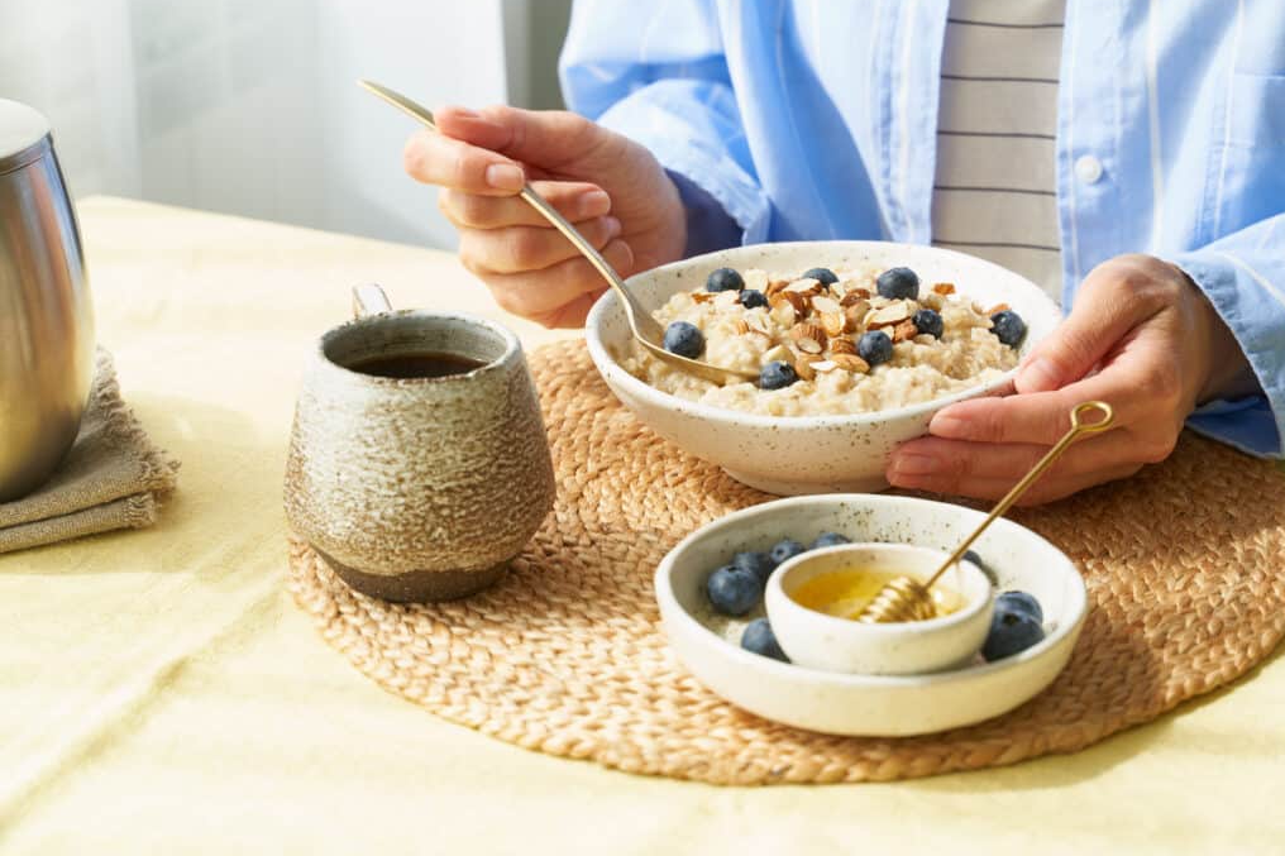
range delta the gold spoon @ <586, 249> minus the gold honey dipper @ <920, 594>: 22.7 cm
farther target (the speckled glaze mug @ <418, 454>, the spot at <206, 395>): the spot at <206, 395>
the woven round placemat depth (from camera): 79.1 cm
